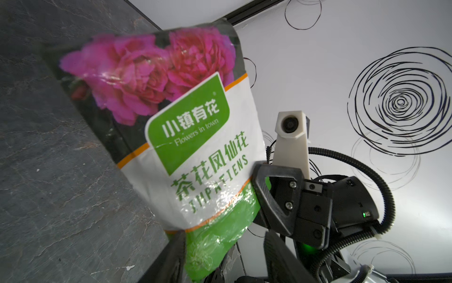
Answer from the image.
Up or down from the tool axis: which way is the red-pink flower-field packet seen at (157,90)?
up
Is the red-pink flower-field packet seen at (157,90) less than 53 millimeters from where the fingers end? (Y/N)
N
